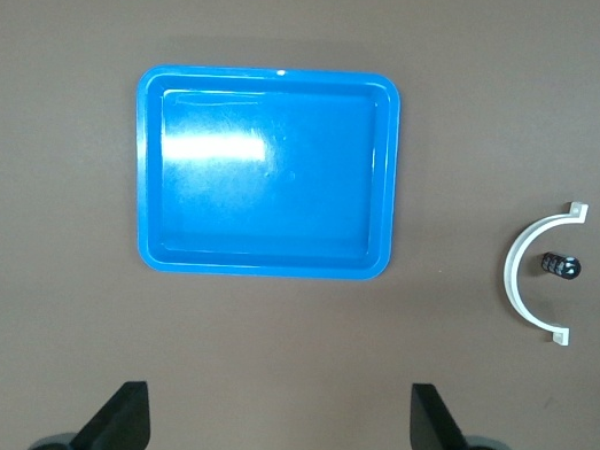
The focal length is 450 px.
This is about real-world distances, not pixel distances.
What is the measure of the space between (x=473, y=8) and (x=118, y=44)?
1.523 feet

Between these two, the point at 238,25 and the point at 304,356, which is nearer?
the point at 238,25

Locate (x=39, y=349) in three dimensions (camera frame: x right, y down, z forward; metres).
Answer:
(-0.372, 0.178, 0.630)

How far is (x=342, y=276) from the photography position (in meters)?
0.589

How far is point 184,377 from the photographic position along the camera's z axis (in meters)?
0.633

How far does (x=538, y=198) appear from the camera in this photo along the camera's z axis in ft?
1.982

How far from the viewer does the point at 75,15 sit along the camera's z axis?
1.921 feet

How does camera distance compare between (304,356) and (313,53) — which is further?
(304,356)

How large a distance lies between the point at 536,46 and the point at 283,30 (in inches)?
13.10

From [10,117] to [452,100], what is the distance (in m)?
0.588

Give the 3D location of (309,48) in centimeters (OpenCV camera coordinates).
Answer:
(1.2, -23.0, 58.7)

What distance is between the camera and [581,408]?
634 mm

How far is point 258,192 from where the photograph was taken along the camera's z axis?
606 mm

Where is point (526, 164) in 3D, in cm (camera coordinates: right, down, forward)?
(30.7, -8.2, 60.0)

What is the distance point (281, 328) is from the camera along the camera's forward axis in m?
0.625

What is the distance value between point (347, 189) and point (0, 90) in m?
0.477

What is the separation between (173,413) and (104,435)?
22.90 inches

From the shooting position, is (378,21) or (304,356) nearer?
(378,21)

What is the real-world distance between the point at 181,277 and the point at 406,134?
36.3 centimetres

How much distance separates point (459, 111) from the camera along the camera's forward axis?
594 mm

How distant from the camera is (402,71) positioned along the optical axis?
589 millimetres
